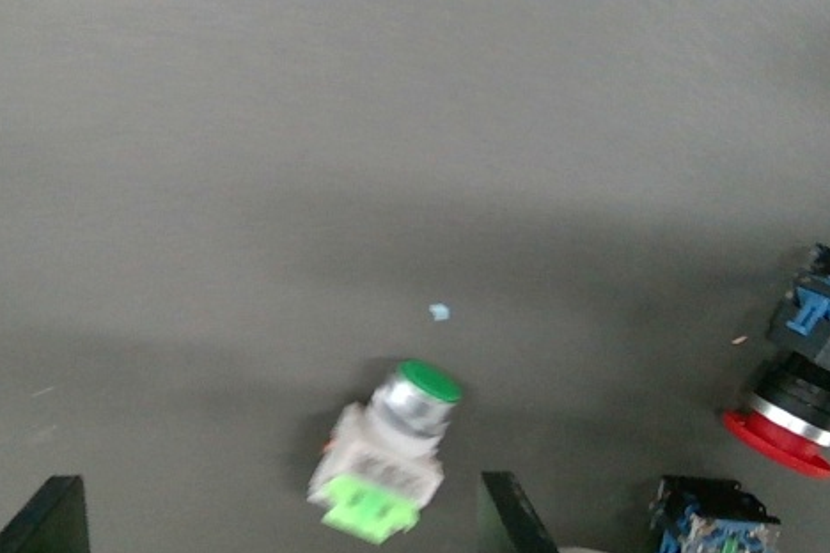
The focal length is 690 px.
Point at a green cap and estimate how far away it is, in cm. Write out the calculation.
Position in the image: (419, 373)
Edges: (405, 361), (458, 399)
Size in pixels = √((458 − 405)² + (399 − 361)²) = 65 px
Real size ≈ 2.4 cm
Depth = focal length × real size ÷ size in pixels = 690 × 2.4 ÷ 65 = 25.5 cm
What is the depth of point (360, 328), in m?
0.263
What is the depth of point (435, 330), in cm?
26.3
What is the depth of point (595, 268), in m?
0.255
